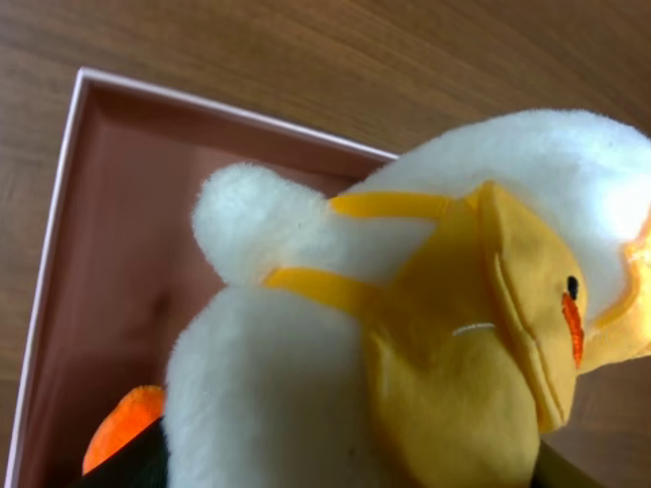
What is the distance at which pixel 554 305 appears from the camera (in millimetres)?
64

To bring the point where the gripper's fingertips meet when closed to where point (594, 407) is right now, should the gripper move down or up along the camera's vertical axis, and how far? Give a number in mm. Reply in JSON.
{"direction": "down", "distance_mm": 112}

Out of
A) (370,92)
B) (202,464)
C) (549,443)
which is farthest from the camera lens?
(549,443)

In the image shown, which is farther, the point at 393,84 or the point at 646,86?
the point at 646,86

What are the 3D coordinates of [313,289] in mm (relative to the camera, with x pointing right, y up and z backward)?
(-2, -7, -69)

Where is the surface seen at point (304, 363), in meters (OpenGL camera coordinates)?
(-0.003, -0.017, -0.061)

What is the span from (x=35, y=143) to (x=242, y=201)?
0.604 feet

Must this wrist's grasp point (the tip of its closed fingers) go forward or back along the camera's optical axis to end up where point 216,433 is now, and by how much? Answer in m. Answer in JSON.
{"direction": "back", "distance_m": 0.036}

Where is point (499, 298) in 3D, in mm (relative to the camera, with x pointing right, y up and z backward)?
(24, -8, -60)

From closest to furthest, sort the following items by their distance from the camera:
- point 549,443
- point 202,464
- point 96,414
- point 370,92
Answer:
point 202,464 → point 96,414 → point 370,92 → point 549,443

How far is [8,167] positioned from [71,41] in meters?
0.07

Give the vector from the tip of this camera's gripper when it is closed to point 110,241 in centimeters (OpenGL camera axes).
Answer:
(-11.1, 3.5, -13.0)

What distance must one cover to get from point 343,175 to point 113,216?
4.96 inches

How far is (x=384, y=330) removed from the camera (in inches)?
2.42

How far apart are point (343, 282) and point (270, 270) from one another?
0.55 inches

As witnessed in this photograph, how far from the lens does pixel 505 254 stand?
0.06 metres

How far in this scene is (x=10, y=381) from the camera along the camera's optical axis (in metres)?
0.21

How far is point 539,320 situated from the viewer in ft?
0.20

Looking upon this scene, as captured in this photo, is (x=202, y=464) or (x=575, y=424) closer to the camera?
(x=202, y=464)

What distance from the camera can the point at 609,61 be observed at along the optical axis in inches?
13.91

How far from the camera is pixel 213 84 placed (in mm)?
240

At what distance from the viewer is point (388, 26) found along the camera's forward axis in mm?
276

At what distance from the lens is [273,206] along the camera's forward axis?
8.0cm

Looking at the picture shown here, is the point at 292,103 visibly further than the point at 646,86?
No

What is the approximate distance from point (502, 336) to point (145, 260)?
0.21m

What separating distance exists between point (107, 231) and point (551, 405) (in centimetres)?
21.8

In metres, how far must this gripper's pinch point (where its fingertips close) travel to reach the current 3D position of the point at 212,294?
0.17
